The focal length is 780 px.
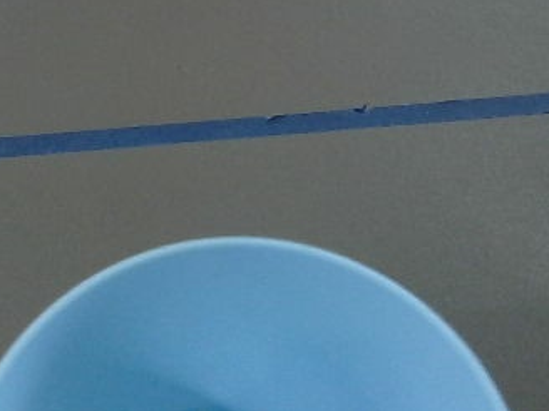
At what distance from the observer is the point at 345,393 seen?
14.4 centimetres

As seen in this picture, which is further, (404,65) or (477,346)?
(404,65)

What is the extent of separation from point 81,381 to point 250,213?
0.394 ft

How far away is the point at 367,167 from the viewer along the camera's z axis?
255 mm

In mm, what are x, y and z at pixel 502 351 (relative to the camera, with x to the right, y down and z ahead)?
(61, 39, 215)

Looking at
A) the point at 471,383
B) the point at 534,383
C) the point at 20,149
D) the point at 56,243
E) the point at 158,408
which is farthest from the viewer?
the point at 20,149

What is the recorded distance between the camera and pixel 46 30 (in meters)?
0.296

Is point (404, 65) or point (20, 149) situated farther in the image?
point (404, 65)

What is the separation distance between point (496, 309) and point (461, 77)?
9.8 centimetres

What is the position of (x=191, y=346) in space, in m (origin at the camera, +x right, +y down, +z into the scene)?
(-0.015, 0.025, 0.139)

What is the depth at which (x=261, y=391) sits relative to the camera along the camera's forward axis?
15.0cm

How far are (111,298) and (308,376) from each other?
0.140ft

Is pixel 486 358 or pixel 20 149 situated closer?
pixel 486 358

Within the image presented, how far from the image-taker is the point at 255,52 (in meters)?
0.291

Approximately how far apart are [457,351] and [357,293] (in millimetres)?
18

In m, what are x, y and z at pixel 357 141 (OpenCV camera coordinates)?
(0.027, -0.022, 0.263)

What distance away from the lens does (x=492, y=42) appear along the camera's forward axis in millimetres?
298

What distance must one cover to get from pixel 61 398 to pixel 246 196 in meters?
0.129

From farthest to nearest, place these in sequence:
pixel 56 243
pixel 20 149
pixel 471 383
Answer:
pixel 20 149 → pixel 56 243 → pixel 471 383

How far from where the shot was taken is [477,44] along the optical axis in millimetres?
297

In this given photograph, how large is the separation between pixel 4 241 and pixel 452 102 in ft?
0.517

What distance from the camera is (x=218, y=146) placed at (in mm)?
260

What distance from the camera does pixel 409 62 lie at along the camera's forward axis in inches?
11.37
